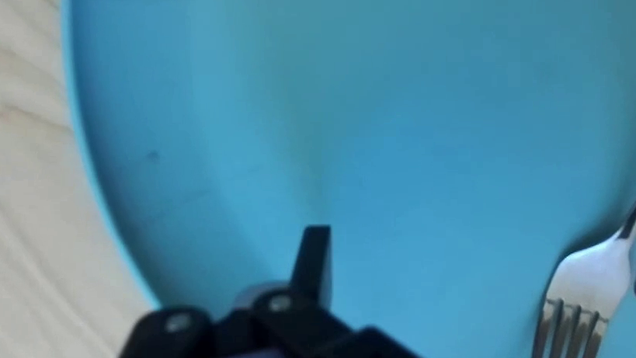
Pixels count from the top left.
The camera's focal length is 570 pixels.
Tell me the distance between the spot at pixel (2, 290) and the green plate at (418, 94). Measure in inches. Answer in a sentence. The distance of the spot at pixel (2, 290) from the green plate at (418, 94) is about 5.5 inches.
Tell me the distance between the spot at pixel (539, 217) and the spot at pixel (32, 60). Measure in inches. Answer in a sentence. The distance of the spot at pixel (539, 217) from the spot at pixel (32, 60) is about 6.1 inches.
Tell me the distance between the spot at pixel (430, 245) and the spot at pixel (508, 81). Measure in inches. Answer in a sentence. The distance of the spot at pixel (430, 245) from the spot at pixel (508, 81) is about 2.2 inches.
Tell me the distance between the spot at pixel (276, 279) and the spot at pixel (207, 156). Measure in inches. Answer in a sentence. The distance of the spot at pixel (276, 279) from the spot at pixel (207, 156) is about 1.7 inches.
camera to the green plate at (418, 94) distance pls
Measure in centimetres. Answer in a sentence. In camera coordinates, the green plate at (418, 94) has a depth of 16.7 centimetres.
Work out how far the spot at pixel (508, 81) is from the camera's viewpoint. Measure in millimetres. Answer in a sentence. Measured from the camera, the spot at pixel (508, 81) is 165 millimetres away.
